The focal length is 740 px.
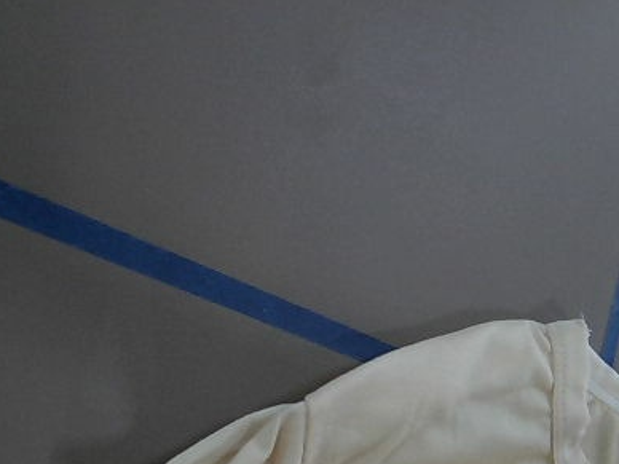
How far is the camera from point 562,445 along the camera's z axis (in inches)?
12.02

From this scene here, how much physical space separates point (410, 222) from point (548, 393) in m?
0.093

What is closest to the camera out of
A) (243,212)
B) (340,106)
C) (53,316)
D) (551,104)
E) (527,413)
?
(53,316)

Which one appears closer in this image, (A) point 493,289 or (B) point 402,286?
(B) point 402,286

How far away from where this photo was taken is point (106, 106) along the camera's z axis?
23.5 cm

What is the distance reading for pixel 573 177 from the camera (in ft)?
1.076

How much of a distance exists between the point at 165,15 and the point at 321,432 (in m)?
0.145

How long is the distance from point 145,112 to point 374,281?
0.101m

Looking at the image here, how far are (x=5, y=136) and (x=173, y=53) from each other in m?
0.059

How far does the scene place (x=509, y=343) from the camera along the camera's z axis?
11.52 inches

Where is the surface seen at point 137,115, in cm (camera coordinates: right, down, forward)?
(-5.4, -3.6, 23.9)

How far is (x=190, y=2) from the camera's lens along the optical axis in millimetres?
250

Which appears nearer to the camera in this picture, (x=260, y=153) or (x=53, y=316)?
(x=53, y=316)

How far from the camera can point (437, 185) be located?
293 mm

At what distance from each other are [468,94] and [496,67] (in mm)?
20

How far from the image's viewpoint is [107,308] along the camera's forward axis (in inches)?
9.08

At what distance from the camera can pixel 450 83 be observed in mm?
298

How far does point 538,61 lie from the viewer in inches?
12.66

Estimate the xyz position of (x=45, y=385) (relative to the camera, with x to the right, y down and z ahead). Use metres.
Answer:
(-0.078, 0.045, 0.220)

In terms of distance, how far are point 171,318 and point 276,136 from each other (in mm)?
73

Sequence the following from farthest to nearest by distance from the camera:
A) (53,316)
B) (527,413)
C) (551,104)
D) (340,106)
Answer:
(551,104) > (527,413) > (340,106) > (53,316)

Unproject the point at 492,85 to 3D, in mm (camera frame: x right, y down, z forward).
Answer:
(75, -60, 308)

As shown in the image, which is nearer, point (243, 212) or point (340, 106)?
point (243, 212)
